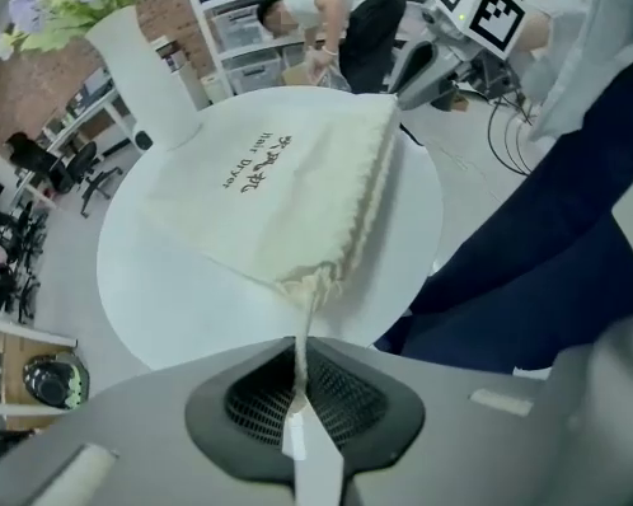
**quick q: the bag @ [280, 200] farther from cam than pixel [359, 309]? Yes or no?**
yes

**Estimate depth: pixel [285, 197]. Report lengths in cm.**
about 18.1 centimeters

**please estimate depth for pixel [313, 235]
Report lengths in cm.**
about 15.7 centimeters

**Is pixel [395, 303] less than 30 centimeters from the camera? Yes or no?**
yes

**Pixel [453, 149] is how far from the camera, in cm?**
about 126.6 centimeters

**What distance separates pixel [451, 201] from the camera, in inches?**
about 42.6 inches

